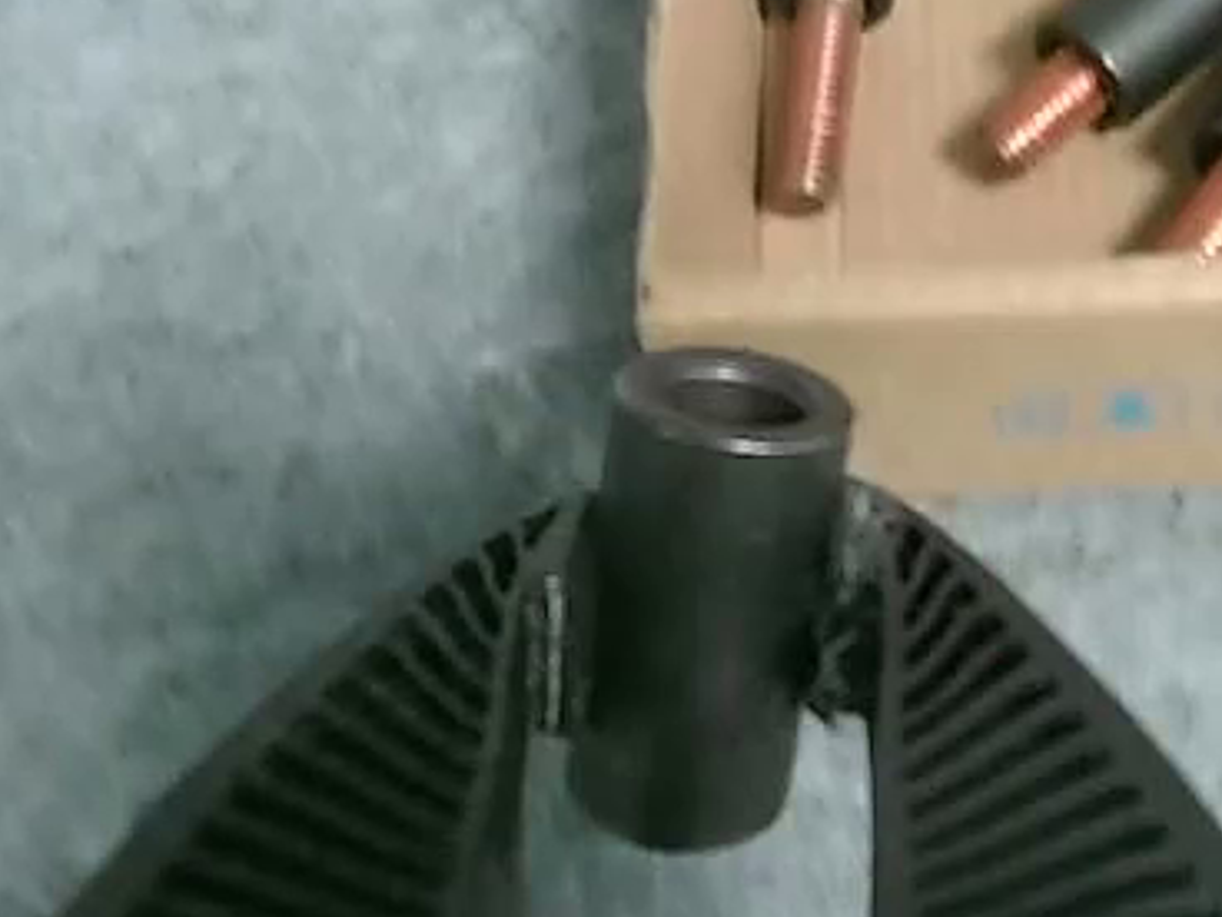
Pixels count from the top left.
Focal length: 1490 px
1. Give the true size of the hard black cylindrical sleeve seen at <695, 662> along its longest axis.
4.1 centimeters
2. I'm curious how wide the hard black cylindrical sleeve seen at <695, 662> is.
2.2 centimeters
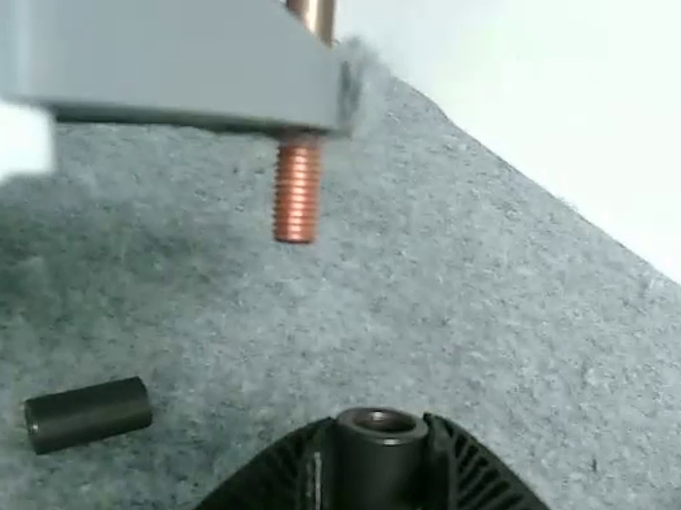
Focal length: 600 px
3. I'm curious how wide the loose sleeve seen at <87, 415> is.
1.7 centimeters
